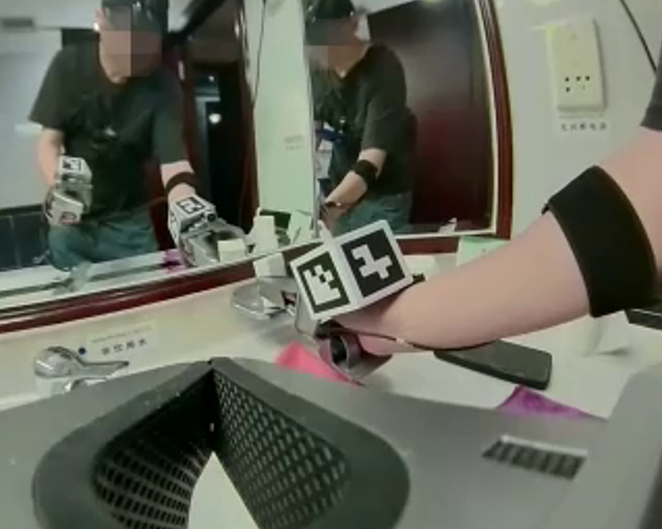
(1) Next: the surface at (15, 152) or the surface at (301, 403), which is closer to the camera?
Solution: The surface at (301, 403).
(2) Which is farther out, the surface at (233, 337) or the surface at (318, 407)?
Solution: The surface at (233, 337).
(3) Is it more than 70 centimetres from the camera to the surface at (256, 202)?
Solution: Yes.
